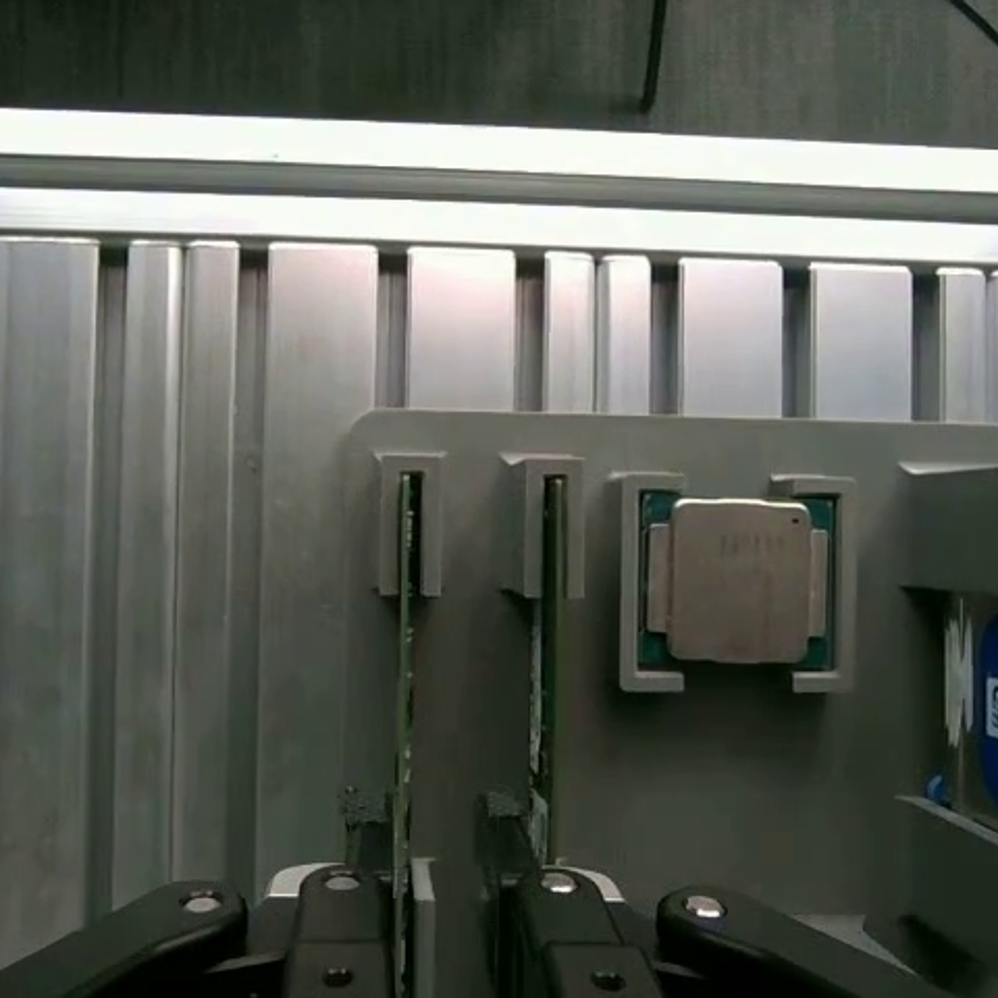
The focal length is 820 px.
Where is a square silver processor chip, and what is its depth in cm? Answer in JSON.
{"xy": [739, 566], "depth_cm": 21.5}
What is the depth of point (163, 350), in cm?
23.2
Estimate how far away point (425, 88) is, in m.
1.093
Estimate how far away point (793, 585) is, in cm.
21.6
